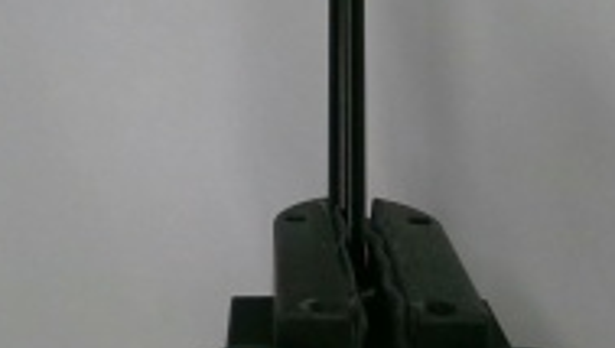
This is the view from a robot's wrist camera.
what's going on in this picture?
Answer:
a long, thin black rod stands upright at a dark gripper's two fingers, against a plain grey background.
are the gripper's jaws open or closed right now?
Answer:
they look nearly closed, with just a narrow gap between them.
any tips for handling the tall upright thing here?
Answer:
hold it firmly along its narrow sides and keep it lined up so it doesn't twist or tip.
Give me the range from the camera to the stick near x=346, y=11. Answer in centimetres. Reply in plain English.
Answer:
The camera is 10.2 centimetres from the stick near x=346, y=11.
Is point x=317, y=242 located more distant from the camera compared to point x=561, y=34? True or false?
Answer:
False.
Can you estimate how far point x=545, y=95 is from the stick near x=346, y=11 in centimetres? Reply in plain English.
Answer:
About 6.6 centimetres.
